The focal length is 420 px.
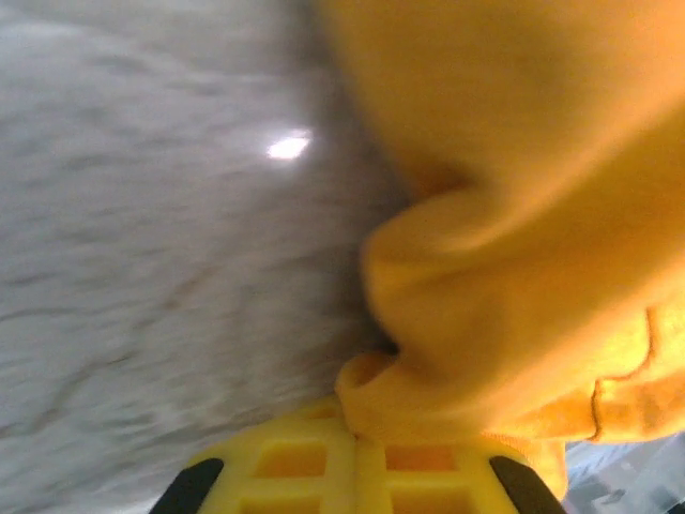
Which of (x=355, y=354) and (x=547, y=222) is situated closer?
(x=547, y=222)

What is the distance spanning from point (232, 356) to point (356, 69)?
0.050 m

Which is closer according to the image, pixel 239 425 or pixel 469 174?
pixel 469 174

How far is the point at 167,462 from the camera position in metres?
0.080

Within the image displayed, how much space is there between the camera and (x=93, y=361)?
0.061 meters

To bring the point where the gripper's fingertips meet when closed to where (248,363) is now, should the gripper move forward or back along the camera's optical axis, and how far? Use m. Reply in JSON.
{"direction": "back", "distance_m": 0.018}

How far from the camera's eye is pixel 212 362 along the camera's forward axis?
7.1cm

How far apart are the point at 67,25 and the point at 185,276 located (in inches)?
1.28

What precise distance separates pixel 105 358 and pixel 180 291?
0.60 inches

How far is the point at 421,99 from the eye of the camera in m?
0.055

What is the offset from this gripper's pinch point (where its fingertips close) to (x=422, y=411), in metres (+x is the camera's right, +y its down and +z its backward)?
(0.011, -0.009, 0.022)

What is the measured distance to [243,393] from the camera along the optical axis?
7.9 centimetres

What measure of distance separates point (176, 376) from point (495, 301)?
2.12 inches

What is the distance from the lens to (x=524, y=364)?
0.068 meters

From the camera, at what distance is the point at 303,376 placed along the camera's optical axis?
0.084m

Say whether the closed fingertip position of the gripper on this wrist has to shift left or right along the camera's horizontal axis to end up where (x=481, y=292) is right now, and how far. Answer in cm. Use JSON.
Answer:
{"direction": "right", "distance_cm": 2.0}

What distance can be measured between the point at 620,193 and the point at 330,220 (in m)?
0.046

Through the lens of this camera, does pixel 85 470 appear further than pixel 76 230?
Yes

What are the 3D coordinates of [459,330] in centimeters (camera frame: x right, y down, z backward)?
(1.8, 1.2, -6.9)

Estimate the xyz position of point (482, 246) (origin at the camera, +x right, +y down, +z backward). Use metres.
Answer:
(0.021, -0.002, -0.066)

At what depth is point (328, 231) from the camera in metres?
0.067

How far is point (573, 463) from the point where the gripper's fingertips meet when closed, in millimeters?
173

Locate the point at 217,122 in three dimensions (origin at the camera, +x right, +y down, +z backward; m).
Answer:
(-0.016, -0.016, -0.051)

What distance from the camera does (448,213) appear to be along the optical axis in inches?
2.49

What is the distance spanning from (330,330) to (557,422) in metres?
0.071
